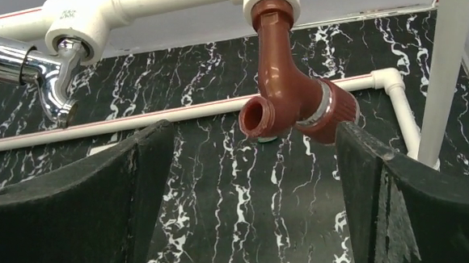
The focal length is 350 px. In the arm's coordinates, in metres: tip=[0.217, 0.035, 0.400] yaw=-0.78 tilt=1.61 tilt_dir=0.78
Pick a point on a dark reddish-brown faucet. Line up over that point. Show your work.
Dark reddish-brown faucet: at (302, 102)
Where the gripper would land: (259, 142)
Error right in the picture ≈ 0.019 m
Error up in the picture ≈ 0.034 m
Picture right, in the arm's axes = (cos(yaw), sin(yaw)) = (cos(-0.78), sin(-0.78)) = (0.711, -0.703)
Picture up, in the arm's axes = (-sin(yaw), cos(yaw)) = (0.703, 0.711)
Move = error right · picture right + error up · picture up = 0.019 · (0.711, -0.703) + 0.034 · (0.703, 0.711) = (0.037, 0.011) m
Target = tip + move = (0.217, 0.035) + (0.037, 0.011) = (0.254, 0.046) m
Length of the move = √(0.037² + 0.011²) = 0.039 m
Lined up already (within 0.02 m)? 0.039 ≥ 0.02, so no
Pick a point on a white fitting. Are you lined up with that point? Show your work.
White fitting: at (83, 14)
Where the gripper would land: (259, 142)
Error right in the picture ≈ -0.127 m
Error up in the picture ≈ 0.119 m
Picture right, in the arm's axes = (cos(yaw), sin(yaw)) = (cos(-0.78), sin(-0.78)) = (0.711, -0.703)
Picture up, in the arm's axes = (-sin(yaw), cos(yaw)) = (0.703, 0.711)
Move = error right · picture right + error up · picture up = -0.127 · (0.711, -0.703) + 0.119 · (0.703, 0.711) = (-0.007, 0.174) m
Target = tip + move = (0.217, 0.035) + (-0.007, 0.174) = (0.210, 0.209) m
Length of the move = √((-0.007)² + 0.174²) = 0.174 m
Lined up (within 0.02 m)? 0.174 ≥ 0.02, so no
